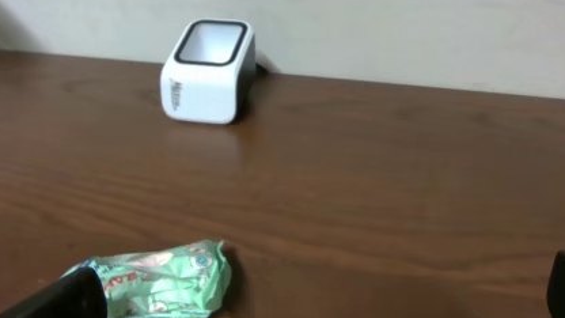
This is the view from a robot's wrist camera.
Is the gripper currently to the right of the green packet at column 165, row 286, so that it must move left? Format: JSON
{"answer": true}
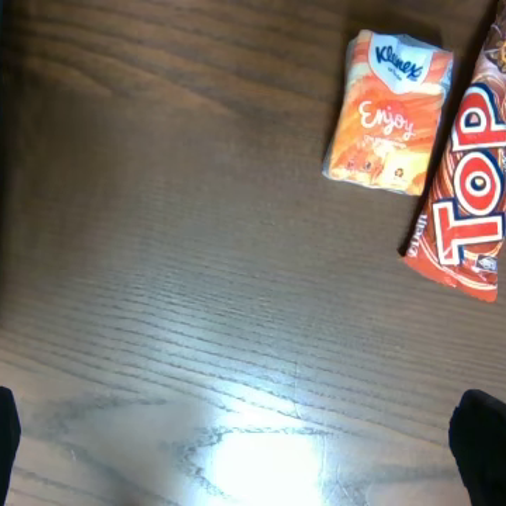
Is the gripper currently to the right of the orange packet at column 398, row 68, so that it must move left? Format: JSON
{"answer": false}
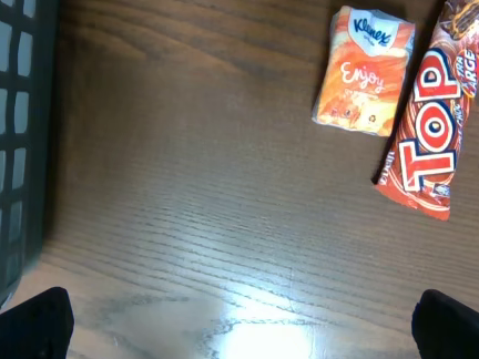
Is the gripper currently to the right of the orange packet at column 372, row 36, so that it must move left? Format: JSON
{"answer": false}
